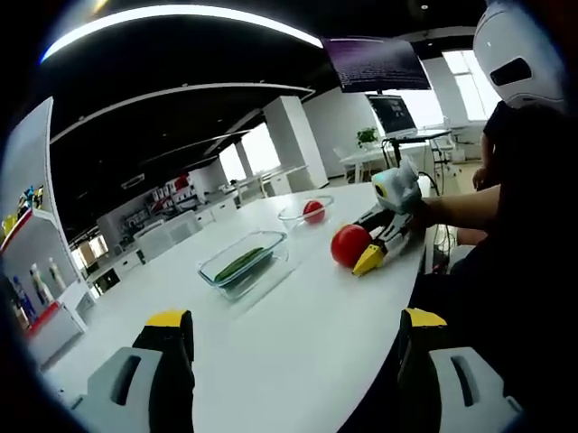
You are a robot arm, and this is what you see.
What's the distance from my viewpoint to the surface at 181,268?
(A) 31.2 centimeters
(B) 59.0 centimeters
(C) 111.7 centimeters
B
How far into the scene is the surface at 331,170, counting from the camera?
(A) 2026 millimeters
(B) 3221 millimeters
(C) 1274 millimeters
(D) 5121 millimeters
D
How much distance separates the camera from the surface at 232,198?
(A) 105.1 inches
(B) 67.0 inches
A
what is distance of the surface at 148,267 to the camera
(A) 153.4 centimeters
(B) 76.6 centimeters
B
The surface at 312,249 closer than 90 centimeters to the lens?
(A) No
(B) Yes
B
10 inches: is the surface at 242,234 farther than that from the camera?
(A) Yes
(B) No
A
